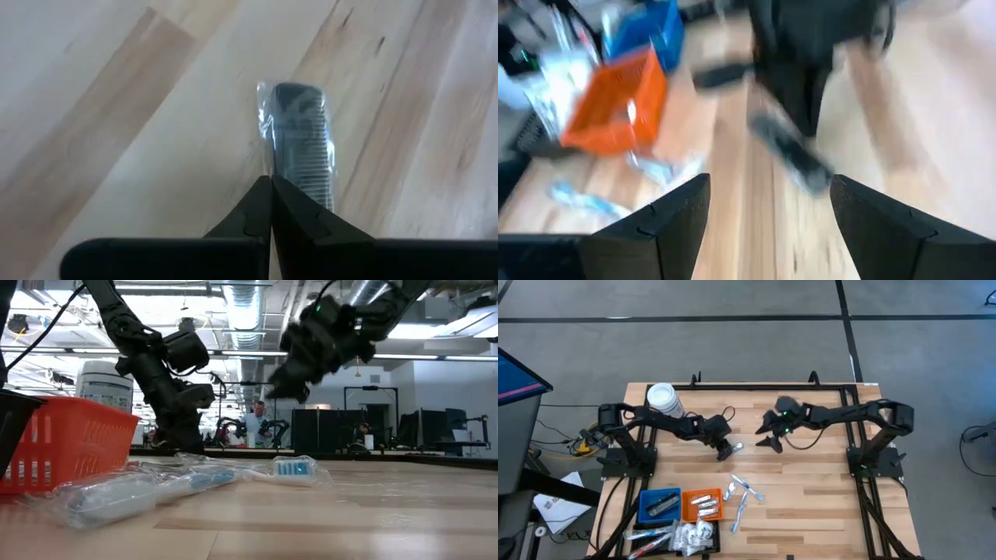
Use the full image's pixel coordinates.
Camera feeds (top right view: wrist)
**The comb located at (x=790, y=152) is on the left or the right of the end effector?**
right

